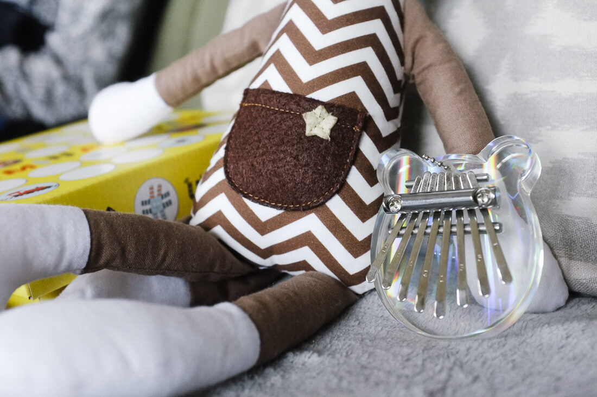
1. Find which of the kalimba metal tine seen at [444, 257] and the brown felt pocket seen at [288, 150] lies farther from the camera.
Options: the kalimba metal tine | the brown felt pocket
the brown felt pocket
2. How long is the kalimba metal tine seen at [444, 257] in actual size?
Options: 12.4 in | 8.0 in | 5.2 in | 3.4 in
3.4 in
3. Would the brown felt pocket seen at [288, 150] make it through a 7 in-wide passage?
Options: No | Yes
Yes
